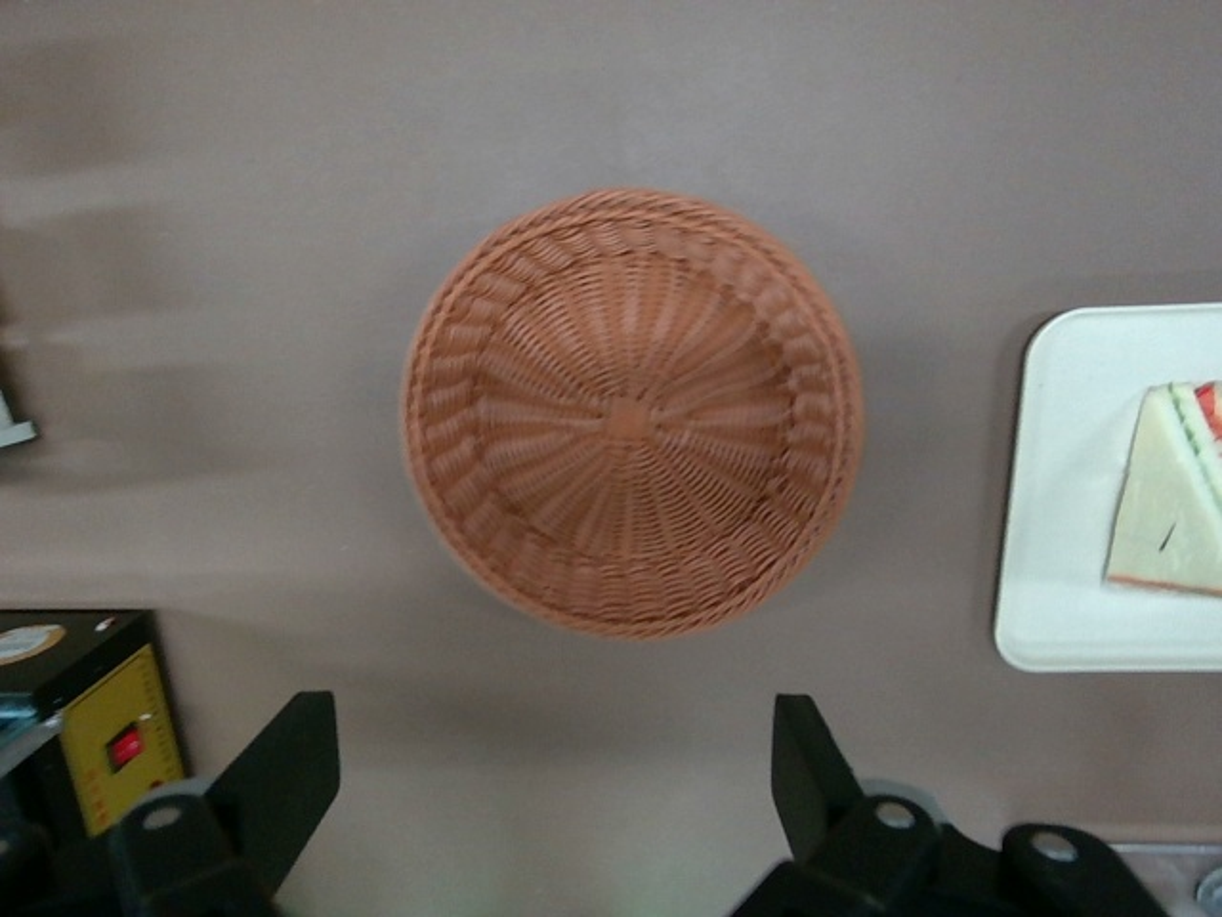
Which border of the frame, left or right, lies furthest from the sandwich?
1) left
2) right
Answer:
1
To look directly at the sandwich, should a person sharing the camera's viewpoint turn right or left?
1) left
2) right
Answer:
2
